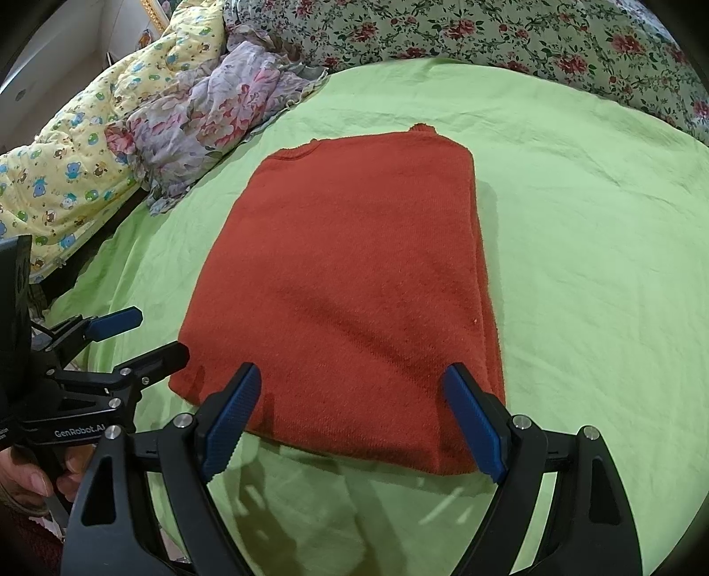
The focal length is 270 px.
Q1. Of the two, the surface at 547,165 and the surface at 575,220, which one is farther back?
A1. It would be the surface at 547,165.

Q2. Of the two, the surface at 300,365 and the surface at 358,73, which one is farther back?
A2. It would be the surface at 358,73.

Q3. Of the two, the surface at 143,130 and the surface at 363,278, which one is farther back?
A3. It would be the surface at 143,130.

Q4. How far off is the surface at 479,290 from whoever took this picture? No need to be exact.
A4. Looks like 0.14 meters.

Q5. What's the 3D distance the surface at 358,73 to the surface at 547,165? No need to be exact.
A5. About 0.36 meters apart.

